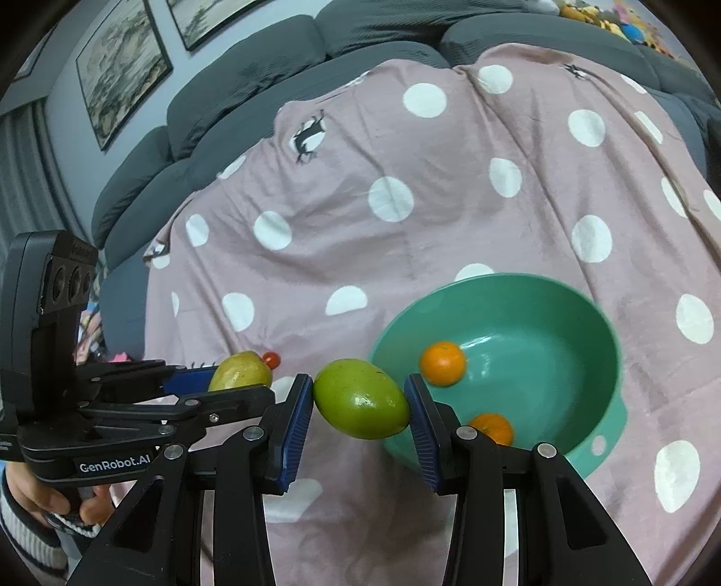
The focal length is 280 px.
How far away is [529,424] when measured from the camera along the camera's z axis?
0.191 m

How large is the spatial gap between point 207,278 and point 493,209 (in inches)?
20.42

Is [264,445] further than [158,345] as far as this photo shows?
No

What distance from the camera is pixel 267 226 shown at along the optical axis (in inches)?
17.07

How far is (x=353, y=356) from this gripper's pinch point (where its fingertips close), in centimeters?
22.5

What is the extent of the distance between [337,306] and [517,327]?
27.8 centimetres

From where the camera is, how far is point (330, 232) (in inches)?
16.67

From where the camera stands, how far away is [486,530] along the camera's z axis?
1.60 inches

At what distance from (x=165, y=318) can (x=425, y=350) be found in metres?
0.561

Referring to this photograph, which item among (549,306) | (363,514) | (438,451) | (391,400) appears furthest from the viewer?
(549,306)

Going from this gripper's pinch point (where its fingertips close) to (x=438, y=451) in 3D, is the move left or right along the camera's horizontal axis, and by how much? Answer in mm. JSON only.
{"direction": "right", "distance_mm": 22}

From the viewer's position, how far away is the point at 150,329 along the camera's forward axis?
520 millimetres

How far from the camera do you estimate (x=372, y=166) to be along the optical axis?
375 mm

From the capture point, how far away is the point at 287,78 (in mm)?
495

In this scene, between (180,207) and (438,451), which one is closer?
(438,451)

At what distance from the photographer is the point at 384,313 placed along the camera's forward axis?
14.35 inches

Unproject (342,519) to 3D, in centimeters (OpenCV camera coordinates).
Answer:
(-1.2, 15.2, 15.9)

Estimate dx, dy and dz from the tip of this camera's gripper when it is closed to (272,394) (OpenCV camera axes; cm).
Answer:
(-4.8, 1.0, 1.2)

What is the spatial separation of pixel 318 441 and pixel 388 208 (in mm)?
331

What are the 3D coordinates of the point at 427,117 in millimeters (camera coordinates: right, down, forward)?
(103, -286, 335)

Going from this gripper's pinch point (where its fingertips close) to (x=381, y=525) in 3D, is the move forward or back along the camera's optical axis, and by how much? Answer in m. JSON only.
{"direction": "forward", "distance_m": 0.028}

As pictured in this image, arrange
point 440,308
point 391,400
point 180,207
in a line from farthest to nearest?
point 180,207 → point 440,308 → point 391,400

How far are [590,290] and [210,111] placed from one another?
2.992ft

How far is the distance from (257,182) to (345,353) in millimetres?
325

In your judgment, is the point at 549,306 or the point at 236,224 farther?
the point at 236,224

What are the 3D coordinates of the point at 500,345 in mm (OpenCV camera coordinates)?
(150, 39, 265)

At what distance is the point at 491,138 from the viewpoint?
359 millimetres
